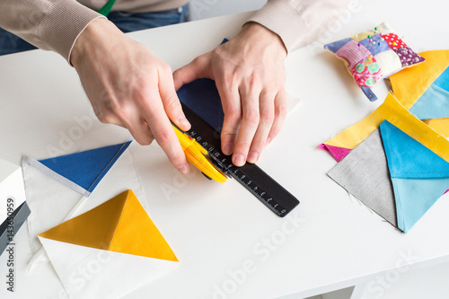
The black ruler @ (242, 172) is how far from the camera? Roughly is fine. Estimated at 69 cm.
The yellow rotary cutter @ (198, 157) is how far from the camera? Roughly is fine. Estimated at 68 cm.
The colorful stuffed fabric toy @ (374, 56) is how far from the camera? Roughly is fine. Estimated at 77 cm.
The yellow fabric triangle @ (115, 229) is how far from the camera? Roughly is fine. Estimated at 65 cm.
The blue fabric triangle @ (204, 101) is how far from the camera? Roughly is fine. Estimated at 75 cm.
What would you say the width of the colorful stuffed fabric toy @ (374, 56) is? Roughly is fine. Maybe 12 cm.
